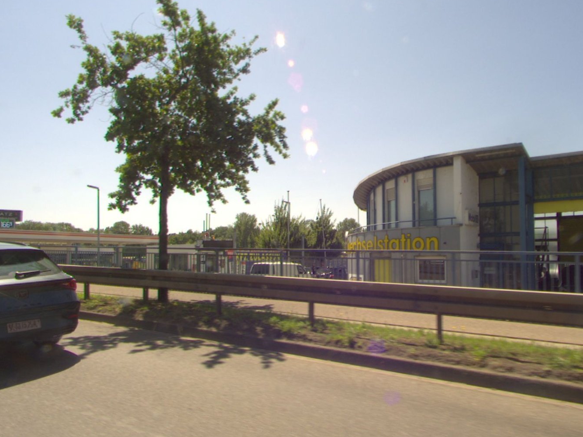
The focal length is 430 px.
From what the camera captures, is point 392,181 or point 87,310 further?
point 392,181

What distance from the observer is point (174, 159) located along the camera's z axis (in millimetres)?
9490

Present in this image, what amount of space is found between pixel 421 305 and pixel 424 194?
1541 centimetres

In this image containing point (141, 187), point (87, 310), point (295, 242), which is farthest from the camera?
point (295, 242)

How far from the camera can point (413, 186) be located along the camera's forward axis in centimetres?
1980

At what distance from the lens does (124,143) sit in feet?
33.7

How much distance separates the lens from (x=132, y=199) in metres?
11.0

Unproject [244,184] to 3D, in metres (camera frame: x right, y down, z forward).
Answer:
(-1.12, -0.78, 10.72)

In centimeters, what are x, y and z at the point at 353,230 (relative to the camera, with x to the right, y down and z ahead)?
(365, 68, 2497)

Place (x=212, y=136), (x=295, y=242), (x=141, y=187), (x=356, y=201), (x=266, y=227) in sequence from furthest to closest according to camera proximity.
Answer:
(x=266, y=227), (x=295, y=242), (x=356, y=201), (x=141, y=187), (x=212, y=136)

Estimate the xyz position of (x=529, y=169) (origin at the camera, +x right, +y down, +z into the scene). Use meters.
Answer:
(10.28, -2.07, 17.63)

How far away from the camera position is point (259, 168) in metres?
9.56

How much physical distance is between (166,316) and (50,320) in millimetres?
2204

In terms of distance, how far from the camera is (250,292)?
6.79 meters

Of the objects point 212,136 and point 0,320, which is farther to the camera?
point 212,136

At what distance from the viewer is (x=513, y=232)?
1806cm

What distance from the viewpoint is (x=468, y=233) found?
702 inches

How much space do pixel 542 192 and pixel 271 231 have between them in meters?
20.4

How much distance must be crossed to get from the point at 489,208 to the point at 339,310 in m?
13.2

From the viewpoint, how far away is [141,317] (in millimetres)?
7610

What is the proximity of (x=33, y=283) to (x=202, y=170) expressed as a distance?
6199 mm

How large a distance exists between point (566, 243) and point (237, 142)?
24383mm

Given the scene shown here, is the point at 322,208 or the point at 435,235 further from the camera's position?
the point at 322,208
